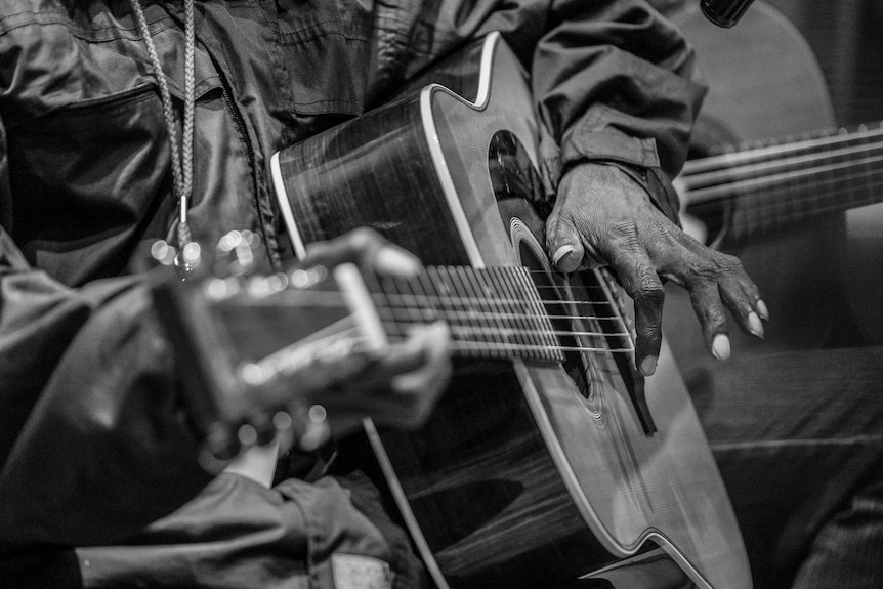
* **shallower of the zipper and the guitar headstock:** guitar headstock
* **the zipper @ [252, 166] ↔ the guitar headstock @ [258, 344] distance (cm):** 29
